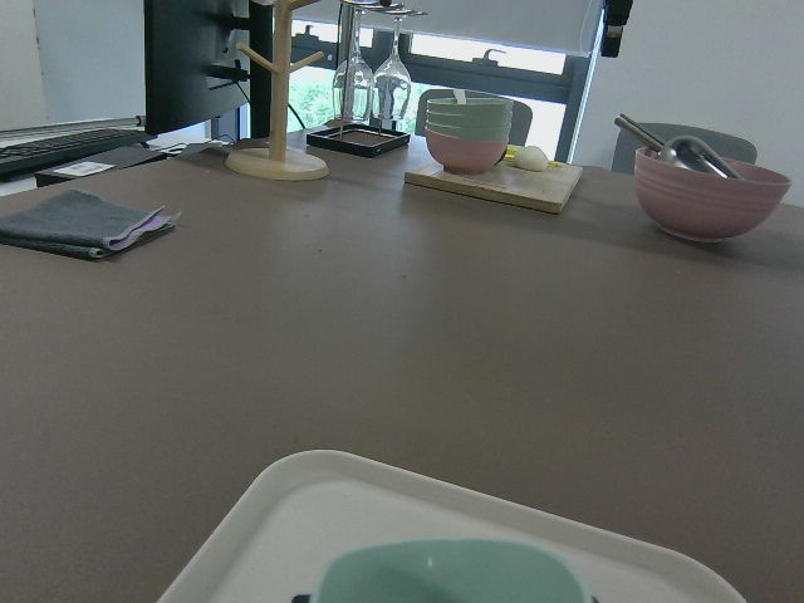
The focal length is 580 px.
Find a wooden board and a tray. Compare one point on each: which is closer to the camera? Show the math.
Wooden board: pixel (543, 191), depth ≈ 86.8 cm
Tray: pixel (364, 141), depth ≈ 108.1 cm
Comparison: 86.8 < 108.1
Closer to the camera: wooden board
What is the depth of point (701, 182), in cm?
71.3
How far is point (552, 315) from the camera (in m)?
0.507
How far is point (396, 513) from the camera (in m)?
0.276
